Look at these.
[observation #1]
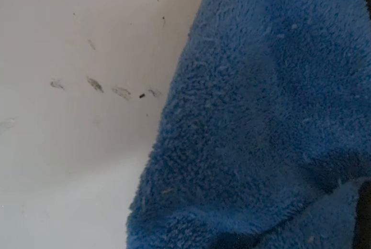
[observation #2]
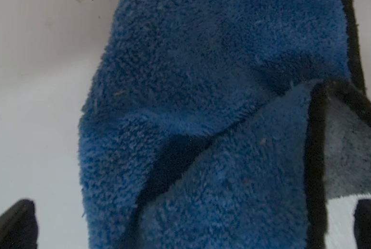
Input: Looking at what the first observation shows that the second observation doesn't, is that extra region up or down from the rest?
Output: up
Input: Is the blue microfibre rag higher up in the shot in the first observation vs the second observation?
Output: no
